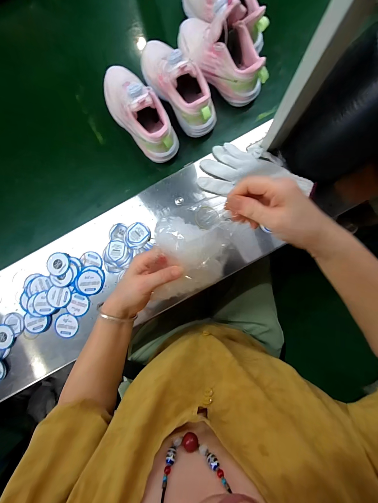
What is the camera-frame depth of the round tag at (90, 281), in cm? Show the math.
Edge pixels: (75, 283), (104, 283)
Physical size parallel to the image plane ≈ 5.8 cm
Size in pixels = 104 - 75 = 29 px
Focal length ≈ 230 px
Distance = focal length * physical size / size in pixels = 230 * 5.8 / 29 = 46.0 cm
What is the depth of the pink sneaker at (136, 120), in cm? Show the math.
Edge pixels: (105, 73), (176, 154)
Physical size parallel to the image plane ≈ 21.7 cm
Size in pixels = sqrt((176 - 105)^2 + (154 - 73)^2) = 108 px
Distance = focal length * physical size / size in pixels = 230 * 21.7 / 108 = 46.2 cm
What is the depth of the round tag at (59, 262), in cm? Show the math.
Edge pixels: (58, 252), (58, 276)
Physical size parallel to the image plane ≈ 4.9 cm
Size in pixels = 276 - 252 = 24 px
Distance = focal length * physical size / size in pixels = 230 * 4.9 / 24 = 47.0 cm
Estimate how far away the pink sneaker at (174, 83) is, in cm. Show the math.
Edge pixels: (146, 42), (213, 128)
Physical size parallel to the image plane ≈ 21.7 cm
Size in pixels = sqrt((213 - 146)^2 + (128 - 42)^2) = 109 px
Distance = focal length * physical size / size in pixels = 230 * 21.7 / 109 = 45.8 cm
